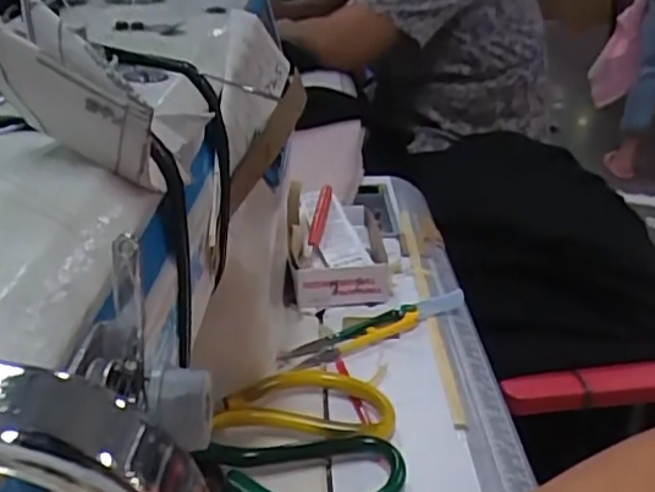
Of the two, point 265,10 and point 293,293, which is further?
point 293,293

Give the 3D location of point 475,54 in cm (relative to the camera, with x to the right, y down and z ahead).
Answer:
(26.5, -34.1, 124.5)

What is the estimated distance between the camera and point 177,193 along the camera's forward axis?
0.580 ft

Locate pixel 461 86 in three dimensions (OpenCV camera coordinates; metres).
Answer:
(0.239, -0.284, 1.244)

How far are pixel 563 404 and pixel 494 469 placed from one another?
21.65 inches

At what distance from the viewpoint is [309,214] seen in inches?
22.39

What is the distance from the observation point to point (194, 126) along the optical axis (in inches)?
7.47

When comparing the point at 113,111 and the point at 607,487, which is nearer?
the point at 113,111

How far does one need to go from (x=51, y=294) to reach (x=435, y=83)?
120.4 centimetres

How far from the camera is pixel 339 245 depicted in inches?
21.55

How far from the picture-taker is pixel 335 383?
0.414 meters

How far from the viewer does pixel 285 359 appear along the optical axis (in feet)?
1.475

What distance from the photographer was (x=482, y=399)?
0.434m

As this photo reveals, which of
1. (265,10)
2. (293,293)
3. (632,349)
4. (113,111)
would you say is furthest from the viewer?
(632,349)

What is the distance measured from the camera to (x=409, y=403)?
0.411 meters

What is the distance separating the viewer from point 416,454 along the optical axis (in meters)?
0.376

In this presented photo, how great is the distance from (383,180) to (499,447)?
34.3 cm

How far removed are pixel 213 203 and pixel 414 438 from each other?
0.219m

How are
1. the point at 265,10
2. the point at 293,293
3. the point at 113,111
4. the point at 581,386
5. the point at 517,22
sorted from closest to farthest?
the point at 113,111 < the point at 265,10 < the point at 293,293 < the point at 581,386 < the point at 517,22

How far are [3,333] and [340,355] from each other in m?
0.359

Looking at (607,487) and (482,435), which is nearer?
(607,487)

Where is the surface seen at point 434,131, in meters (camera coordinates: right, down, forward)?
(0.187, -0.200, 1.223)

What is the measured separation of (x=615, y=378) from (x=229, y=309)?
67.1 centimetres
